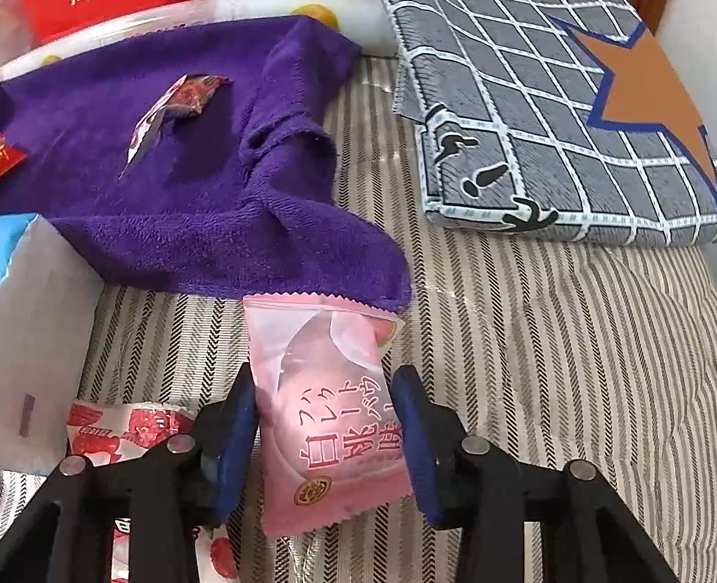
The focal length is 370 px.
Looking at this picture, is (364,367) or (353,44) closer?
(364,367)

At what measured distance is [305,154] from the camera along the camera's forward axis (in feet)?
0.445

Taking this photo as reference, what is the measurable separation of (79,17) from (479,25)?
373mm

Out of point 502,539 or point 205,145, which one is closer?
point 502,539

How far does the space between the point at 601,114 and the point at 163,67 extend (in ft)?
1.042

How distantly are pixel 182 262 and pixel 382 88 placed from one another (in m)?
0.186

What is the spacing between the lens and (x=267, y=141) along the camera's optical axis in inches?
5.13

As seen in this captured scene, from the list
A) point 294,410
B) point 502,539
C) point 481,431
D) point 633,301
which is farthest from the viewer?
point 633,301

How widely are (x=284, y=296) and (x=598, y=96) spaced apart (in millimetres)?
243

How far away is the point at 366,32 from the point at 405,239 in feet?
0.582

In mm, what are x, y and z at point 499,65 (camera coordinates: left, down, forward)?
(-85, -129, 174)

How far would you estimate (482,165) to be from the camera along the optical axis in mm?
136

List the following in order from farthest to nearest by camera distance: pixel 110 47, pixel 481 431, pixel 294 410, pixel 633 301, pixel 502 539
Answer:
1. pixel 110 47
2. pixel 633 301
3. pixel 481 431
4. pixel 294 410
5. pixel 502 539

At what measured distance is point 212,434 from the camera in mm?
77

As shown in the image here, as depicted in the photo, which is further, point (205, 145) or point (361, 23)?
point (361, 23)

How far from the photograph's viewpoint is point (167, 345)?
0.416 feet

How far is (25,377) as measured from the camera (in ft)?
0.266

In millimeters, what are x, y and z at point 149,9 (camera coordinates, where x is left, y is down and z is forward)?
(186, -259, 224)

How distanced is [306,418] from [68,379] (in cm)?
9.7

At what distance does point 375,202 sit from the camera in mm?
170

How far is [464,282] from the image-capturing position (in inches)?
5.90

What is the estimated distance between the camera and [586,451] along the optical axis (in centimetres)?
11.7

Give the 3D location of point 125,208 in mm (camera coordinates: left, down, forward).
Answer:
(112, -40, 150)
